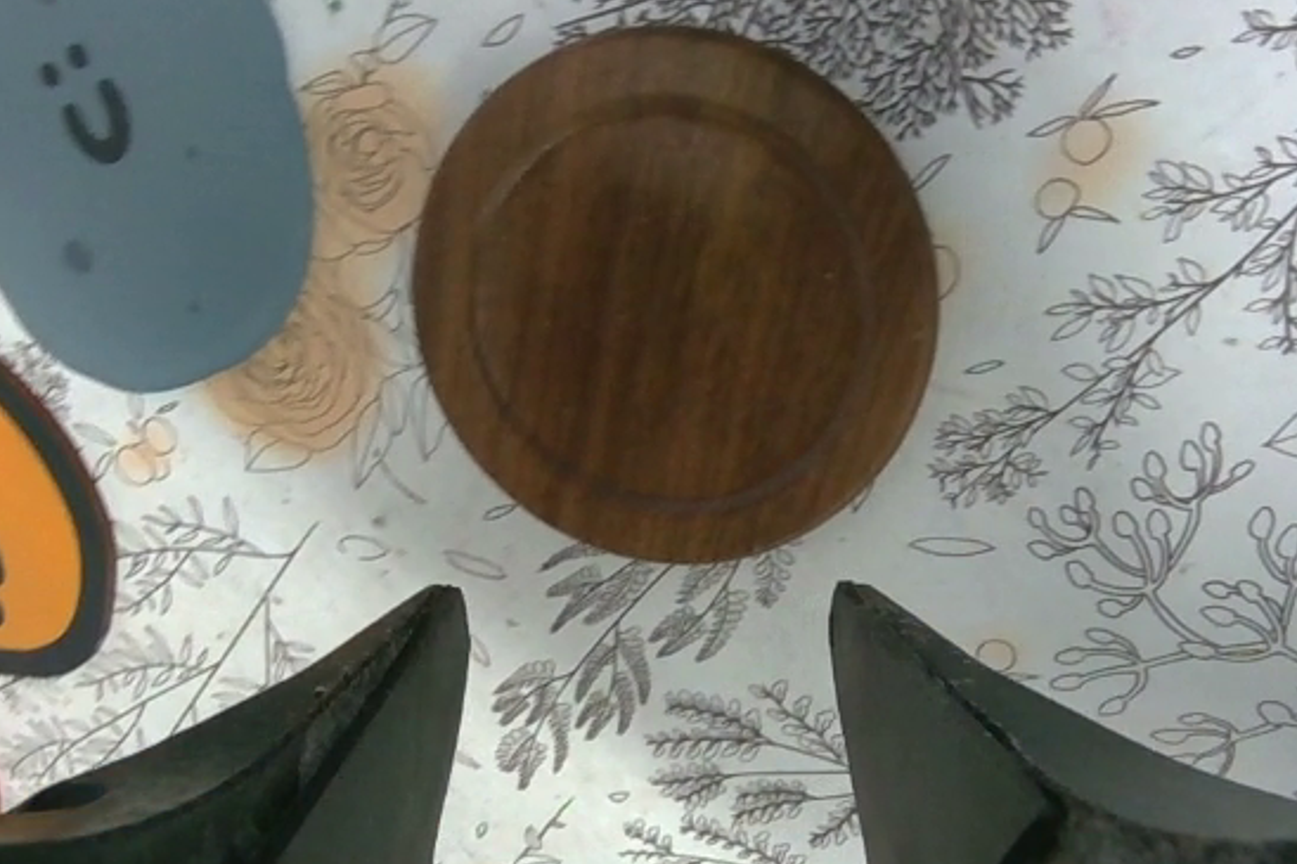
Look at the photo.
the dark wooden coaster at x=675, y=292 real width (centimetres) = 9.0
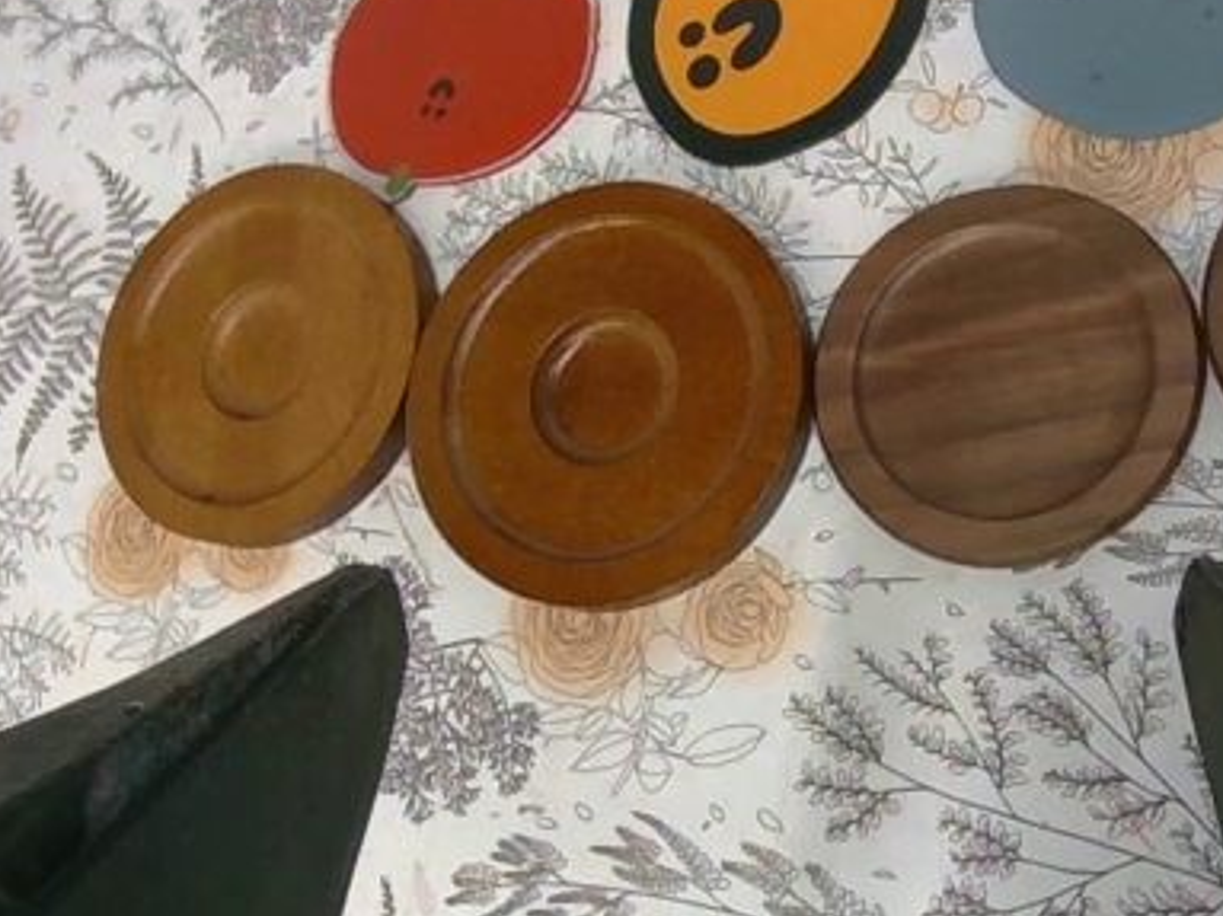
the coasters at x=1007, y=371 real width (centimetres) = 8.8
